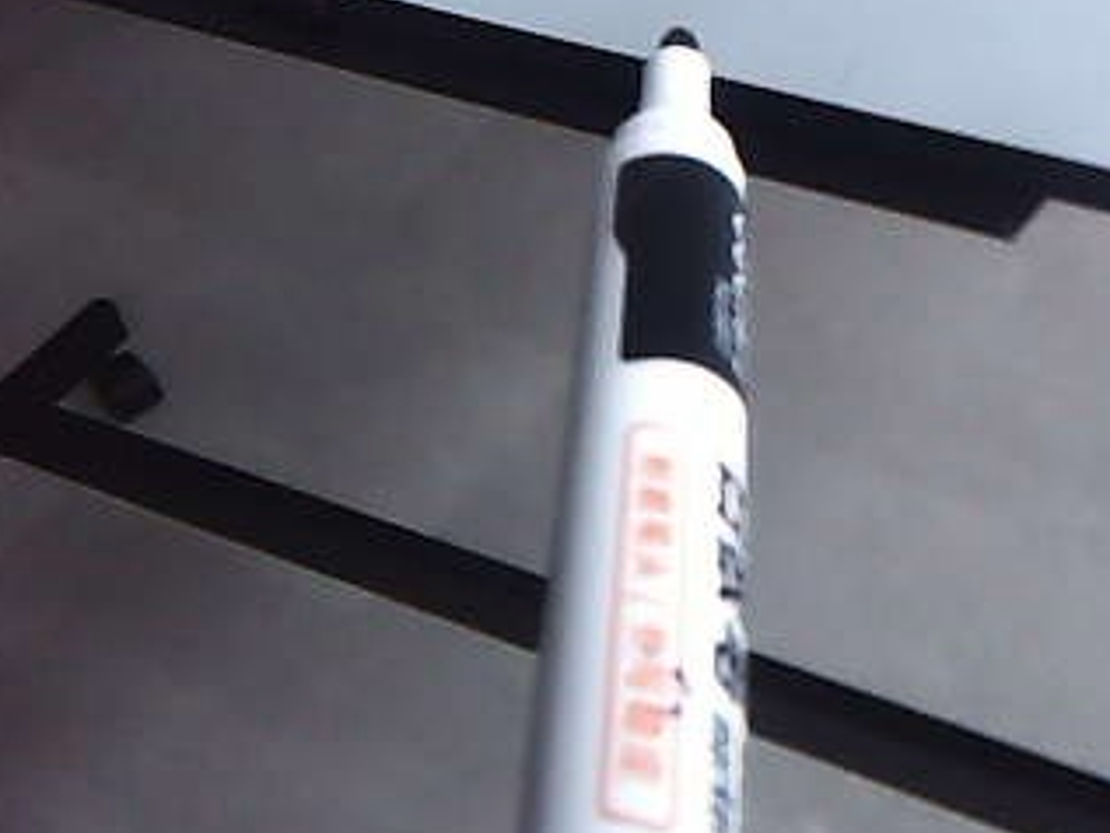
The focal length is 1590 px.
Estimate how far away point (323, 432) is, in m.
1.45
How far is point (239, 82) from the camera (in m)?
1.89
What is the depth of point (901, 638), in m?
1.23
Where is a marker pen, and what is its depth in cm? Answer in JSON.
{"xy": [632, 820], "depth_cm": 9.3}
